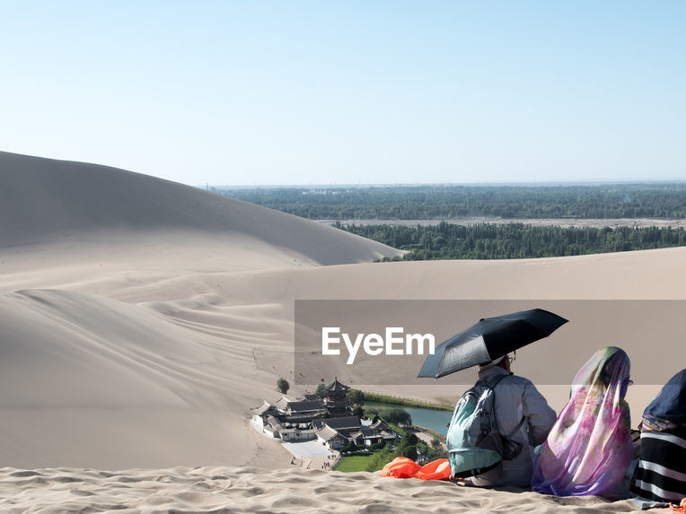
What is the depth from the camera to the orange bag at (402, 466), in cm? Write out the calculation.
Edges: (383, 466), (420, 469)
Actual span across the line of sight ≈ 26.6 cm
Apparent span = √((420 - 383)² + (469 - 466)²) = 37 px
Focal length ≈ 870 px
Distance from the camera = focal length · actual span / apparent span = 870 · 26.6 / 37 = 625.5 cm
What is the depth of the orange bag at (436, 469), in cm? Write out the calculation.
Edges: (415, 474), (452, 474)
Actual span across the line of sight ≈ 26.0 cm
Apparent span = 452 - 415 = 37 px
Distance from the camera = focal length · actual span / apparent span = 870 · 26.0 / 37 = 611.4 cm
